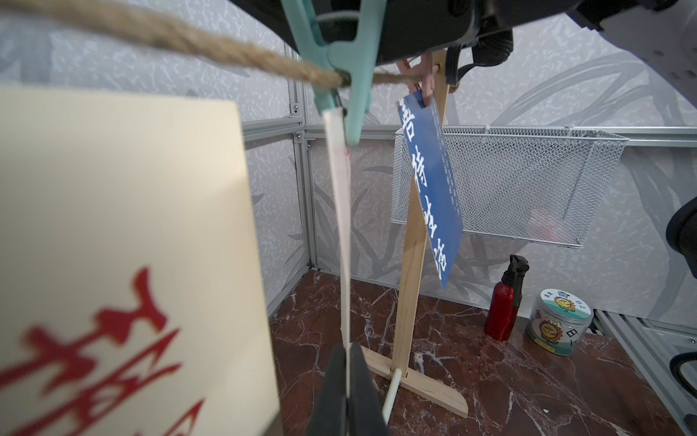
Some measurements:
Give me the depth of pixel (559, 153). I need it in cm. Estimated at 46 cm.
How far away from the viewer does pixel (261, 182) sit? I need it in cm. I'd say 55 cm.
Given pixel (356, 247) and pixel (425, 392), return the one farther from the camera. Pixel (356, 247) is further.
